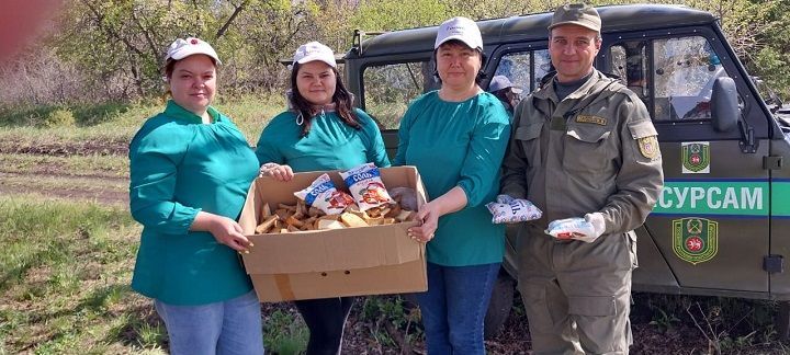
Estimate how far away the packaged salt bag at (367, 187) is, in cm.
271.7
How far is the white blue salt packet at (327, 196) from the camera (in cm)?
270.3
